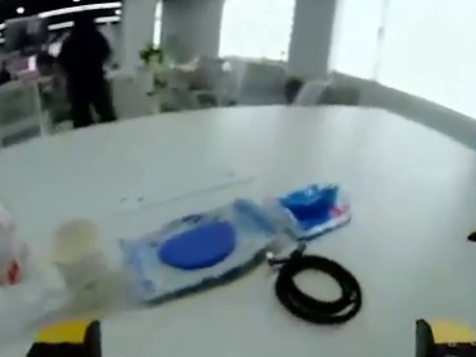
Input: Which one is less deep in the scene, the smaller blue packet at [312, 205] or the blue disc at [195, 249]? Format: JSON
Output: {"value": "blue disc"}
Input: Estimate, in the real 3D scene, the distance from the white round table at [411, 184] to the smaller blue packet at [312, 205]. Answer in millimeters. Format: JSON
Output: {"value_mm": 387}
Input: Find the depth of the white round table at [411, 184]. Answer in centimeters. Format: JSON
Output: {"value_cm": 63}
